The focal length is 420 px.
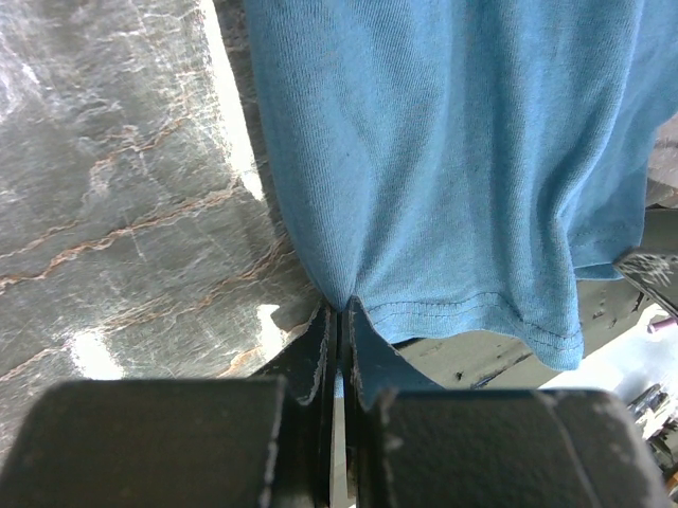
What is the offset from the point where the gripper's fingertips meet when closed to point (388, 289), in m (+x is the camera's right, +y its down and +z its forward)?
(0.019, -0.005, 0.016)

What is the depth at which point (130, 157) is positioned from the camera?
0.097 metres

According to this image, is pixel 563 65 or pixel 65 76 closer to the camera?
pixel 65 76

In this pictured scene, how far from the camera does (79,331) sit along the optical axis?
4.40 inches

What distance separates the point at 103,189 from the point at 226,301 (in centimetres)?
4.9

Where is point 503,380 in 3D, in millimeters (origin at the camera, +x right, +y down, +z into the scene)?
(104, 82, 270)

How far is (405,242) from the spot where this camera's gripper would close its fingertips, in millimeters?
35

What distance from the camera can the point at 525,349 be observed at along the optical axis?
0.268 metres

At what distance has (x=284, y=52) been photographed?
0.098 metres

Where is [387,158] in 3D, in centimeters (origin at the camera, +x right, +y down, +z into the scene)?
(1.4, -3.2, 13.6)

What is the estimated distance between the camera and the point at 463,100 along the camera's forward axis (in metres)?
0.145

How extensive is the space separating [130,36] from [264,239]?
62mm

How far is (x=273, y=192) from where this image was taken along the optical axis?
122mm

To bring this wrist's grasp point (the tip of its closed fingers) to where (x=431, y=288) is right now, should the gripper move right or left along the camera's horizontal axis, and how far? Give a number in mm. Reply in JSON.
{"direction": "right", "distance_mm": 39}

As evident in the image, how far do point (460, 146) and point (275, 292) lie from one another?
86mm

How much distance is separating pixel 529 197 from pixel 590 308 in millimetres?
164

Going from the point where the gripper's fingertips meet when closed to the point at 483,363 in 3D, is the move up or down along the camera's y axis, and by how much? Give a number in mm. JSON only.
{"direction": "down", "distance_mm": 46}

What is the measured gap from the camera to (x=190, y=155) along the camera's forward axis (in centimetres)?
10.4

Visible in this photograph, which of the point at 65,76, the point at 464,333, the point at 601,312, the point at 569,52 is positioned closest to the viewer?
the point at 65,76

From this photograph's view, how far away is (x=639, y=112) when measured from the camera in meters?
0.194

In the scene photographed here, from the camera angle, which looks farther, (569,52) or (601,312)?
(601,312)

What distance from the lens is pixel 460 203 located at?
16.7 cm

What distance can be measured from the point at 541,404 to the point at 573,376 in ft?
1.218

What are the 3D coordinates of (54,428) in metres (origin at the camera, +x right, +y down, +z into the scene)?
(-0.023, 0.013, 0.032)

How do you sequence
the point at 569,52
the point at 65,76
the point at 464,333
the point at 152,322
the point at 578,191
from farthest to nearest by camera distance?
the point at 464,333 > the point at 578,191 > the point at 569,52 > the point at 152,322 > the point at 65,76

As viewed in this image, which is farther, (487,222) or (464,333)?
(464,333)
